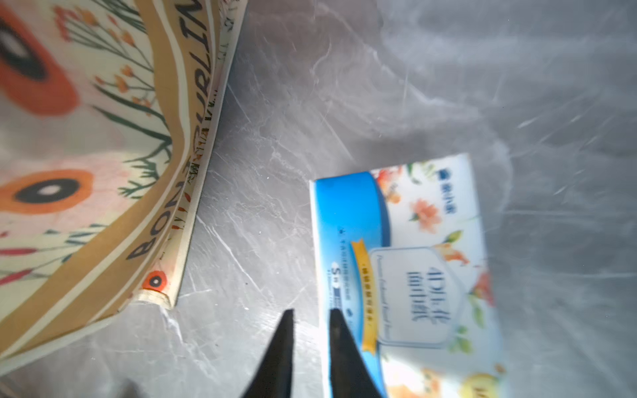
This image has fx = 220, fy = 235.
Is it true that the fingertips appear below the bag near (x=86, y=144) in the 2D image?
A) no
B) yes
B
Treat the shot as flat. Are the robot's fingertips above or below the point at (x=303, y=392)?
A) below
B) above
B
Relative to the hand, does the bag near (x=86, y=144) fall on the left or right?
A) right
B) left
B
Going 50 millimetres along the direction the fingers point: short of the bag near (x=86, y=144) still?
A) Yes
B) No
B
